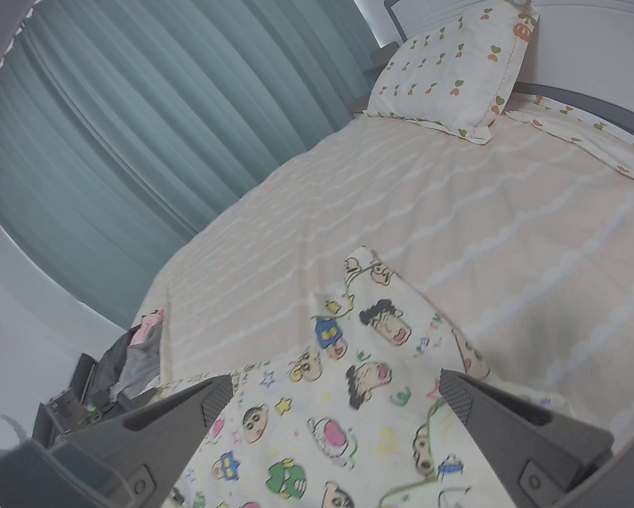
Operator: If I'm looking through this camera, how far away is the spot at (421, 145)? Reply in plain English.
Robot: Estimated at 0.46 m.
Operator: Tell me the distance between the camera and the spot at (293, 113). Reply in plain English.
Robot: About 1.20 m.
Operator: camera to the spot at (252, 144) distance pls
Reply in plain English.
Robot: About 1.27 m from the camera.
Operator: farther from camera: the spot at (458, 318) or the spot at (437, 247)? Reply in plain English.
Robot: The spot at (437, 247) is the farther one.
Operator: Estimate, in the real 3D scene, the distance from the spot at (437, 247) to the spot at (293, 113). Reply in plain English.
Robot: Best guess: 1.29 m.
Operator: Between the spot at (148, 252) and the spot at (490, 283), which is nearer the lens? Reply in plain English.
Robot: Going with the spot at (490, 283).
